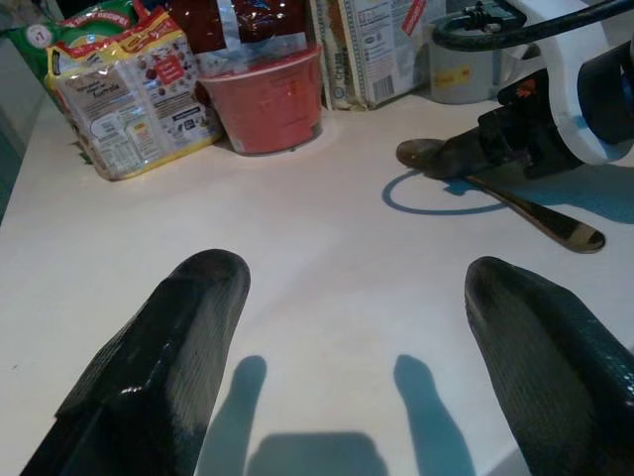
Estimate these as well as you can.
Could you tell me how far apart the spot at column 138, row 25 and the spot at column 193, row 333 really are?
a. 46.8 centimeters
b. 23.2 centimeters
a. 46.8 centimeters
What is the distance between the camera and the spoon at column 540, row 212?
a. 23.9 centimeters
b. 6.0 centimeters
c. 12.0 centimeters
a. 23.9 centimeters
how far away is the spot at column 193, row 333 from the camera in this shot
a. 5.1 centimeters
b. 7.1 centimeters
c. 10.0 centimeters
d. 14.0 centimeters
b. 7.1 centimeters
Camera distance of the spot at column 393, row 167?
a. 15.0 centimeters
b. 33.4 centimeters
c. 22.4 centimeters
b. 33.4 centimeters
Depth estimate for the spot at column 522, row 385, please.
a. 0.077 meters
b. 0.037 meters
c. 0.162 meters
a. 0.077 meters
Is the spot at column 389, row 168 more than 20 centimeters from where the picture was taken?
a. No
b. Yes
b. Yes
